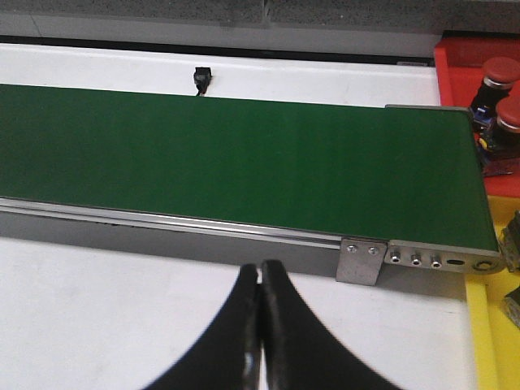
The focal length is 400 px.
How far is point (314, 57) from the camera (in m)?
0.557
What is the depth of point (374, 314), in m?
0.328
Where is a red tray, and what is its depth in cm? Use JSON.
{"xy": [461, 57], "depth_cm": 50.6}
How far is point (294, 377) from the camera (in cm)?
6.3
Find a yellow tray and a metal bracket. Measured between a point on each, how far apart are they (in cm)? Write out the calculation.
Yellow tray: pixel (496, 335), depth ≈ 30.8 cm
Metal bracket: pixel (361, 256), depth ≈ 30.7 cm
Difference in the image plane ≈ 11.9 cm
Depth difference = 30.8 - 30.7 = 0.1 cm
Distance = sqrt(difference in the image plane^2 + depth difference^2) = sqrt(11.9^2 + 0.1^2) = 11.9 cm
